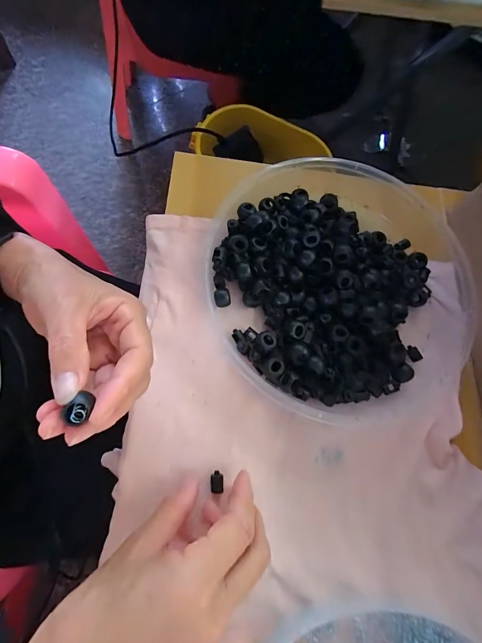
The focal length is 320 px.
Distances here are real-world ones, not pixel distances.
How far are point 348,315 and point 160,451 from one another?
0.19 m

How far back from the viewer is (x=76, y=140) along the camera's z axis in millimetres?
861

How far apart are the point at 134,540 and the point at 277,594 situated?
12.1 centimetres

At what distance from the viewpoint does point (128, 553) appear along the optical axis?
0.19 metres

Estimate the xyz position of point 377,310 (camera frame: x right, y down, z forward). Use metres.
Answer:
(0.117, -0.012, 0.287)

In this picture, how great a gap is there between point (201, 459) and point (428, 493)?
0.18m

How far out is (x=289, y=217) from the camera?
299 millimetres

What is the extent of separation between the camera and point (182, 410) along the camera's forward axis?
0.886ft

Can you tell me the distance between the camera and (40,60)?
0.86 meters

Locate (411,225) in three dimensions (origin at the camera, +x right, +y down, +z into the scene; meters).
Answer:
(0.172, -0.100, 0.330)

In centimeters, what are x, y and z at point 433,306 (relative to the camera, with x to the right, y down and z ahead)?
(18.5, -1.8, 32.4)

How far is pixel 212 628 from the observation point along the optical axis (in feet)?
0.58

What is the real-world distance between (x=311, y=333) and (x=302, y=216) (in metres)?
0.11

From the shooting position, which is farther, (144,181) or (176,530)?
(144,181)

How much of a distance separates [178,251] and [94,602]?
24.6 cm

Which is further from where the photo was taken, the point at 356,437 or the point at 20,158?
the point at 20,158

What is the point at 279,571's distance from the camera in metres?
0.25

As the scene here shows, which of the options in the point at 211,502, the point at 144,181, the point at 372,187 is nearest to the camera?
the point at 211,502

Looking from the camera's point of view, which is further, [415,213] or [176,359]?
[415,213]

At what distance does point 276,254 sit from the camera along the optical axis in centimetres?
29.0

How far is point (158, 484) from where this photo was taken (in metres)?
0.25

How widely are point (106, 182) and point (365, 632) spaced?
0.98 m

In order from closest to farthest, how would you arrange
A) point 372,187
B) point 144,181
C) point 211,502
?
point 211,502, point 372,187, point 144,181
